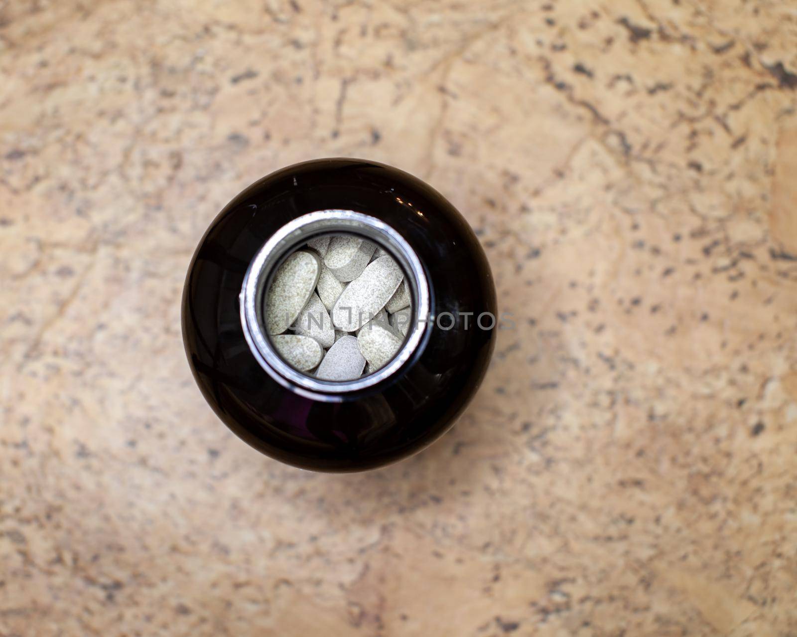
Question: Estimate the camera's range to the oblong tablet at pixel x=290, y=290. (in cm)
Answer: 20.1 centimeters

Question: Estimate the camera's range to the dark glass bottle. (in cm)
Answer: 19.4 centimeters

Question: Estimate the camera's range to the bottle opening. (in cm)
Answer: 20.6 centimeters

Question: Estimate the camera's range to the silver bottle rim at pixel x=282, y=251. (in cm)
Answer: 19.2 centimeters

Question: Estimate the camera's range to the spot at x=758, y=443. (in cm)
Answer: 26.1 centimeters

Question: Estimate the camera's range to the spot at x=645, y=460. (in cm)
Answer: 25.7 centimeters

Question: What depth would a depth sensor at the camera report for the spot at x=228, y=448? (in cm)
Answer: 25.6 centimeters

